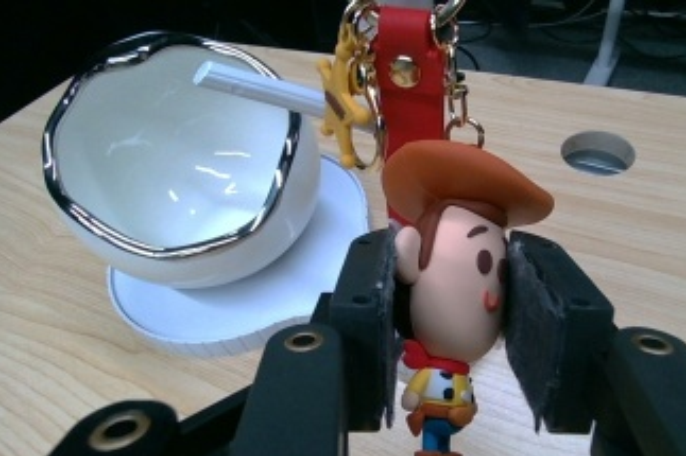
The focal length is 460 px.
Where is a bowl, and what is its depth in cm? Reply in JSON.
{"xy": [181, 164], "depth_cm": 28.4}
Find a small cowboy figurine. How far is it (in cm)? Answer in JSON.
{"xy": [459, 194], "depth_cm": 10.0}
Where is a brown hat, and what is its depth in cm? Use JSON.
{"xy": [438, 170], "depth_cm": 9.7}
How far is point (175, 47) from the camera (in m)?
0.230
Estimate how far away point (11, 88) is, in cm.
92.3
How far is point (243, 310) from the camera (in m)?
0.256
